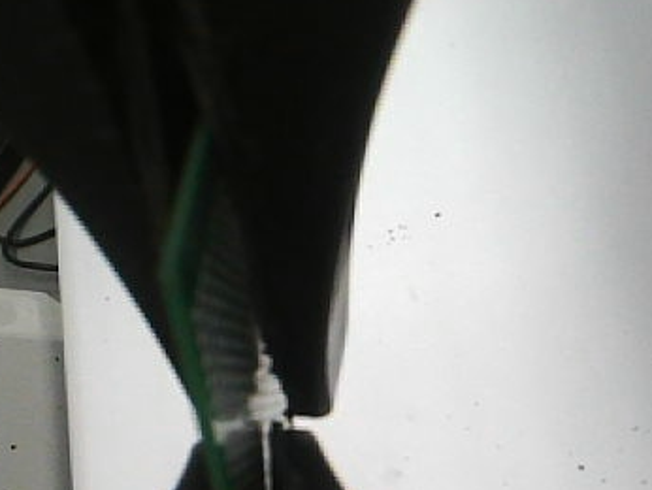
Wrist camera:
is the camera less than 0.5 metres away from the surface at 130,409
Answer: yes
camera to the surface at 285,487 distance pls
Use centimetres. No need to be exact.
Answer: 10 centimetres
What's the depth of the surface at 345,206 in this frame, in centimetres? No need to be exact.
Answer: 9 centimetres
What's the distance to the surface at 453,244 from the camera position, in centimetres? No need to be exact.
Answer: 31 centimetres
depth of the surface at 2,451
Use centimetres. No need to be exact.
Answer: 67 centimetres
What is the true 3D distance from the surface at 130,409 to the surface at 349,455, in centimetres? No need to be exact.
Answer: 8 centimetres
